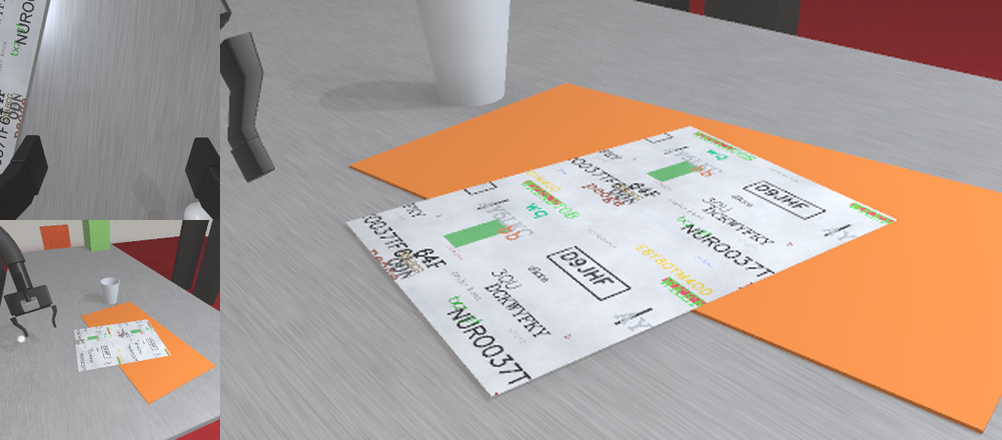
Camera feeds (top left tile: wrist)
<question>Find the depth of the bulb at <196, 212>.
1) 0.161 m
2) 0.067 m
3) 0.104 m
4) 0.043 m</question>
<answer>1</answer>
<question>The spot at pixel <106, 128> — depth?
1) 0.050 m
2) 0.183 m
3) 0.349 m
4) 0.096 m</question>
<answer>2</answer>
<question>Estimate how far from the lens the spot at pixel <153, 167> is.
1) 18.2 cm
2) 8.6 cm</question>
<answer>1</answer>
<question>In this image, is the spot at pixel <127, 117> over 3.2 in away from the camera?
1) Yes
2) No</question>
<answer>1</answer>
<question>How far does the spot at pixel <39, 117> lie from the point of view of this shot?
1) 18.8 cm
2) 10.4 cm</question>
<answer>1</answer>
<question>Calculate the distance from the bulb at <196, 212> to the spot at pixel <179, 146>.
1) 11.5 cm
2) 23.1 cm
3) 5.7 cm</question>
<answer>3</answer>
